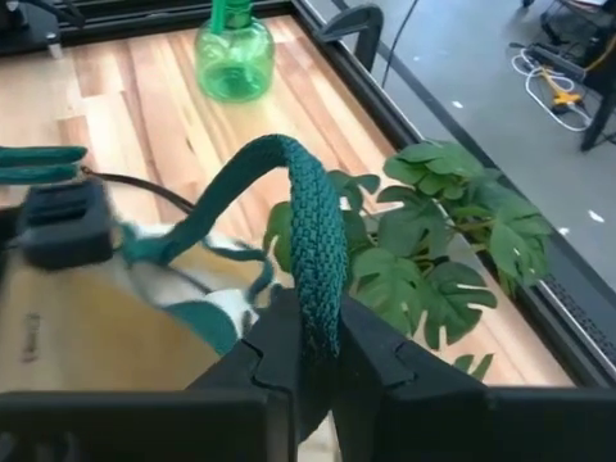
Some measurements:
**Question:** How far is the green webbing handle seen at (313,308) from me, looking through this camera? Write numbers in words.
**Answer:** nine centimetres

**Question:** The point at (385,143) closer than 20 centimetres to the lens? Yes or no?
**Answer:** no

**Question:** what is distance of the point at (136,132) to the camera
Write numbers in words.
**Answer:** forty-one centimetres

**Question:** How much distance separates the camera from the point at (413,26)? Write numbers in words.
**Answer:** two hundred twenty-eight centimetres

